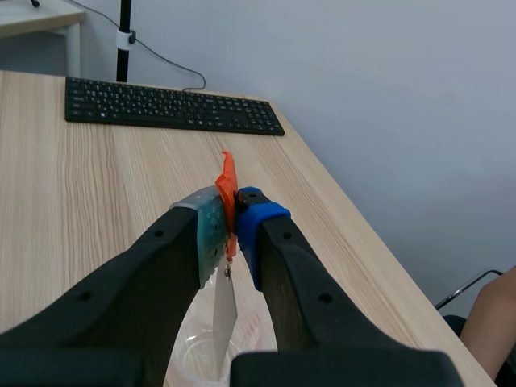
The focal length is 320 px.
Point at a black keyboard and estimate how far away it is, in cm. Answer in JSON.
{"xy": [173, 105], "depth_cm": 61.0}
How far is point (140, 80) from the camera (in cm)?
87.3
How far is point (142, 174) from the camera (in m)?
0.47
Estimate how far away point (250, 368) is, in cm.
4.3
